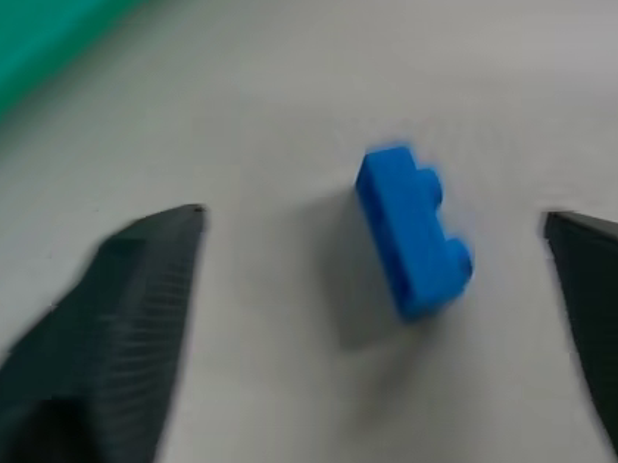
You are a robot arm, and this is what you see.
From the viewpoint of this photo, the blue block at (412, 230) is 11 centimeters away.
Seen from the camera, point (567, 140) lies at a depth of 13 centimeters.
From where the picture was taken, point (165, 240) is about 8 centimeters away.
The vector from point (567, 140) to point (437, 265) has a length of 5 centimeters.
The depth of point (437, 265) is 11 centimeters.
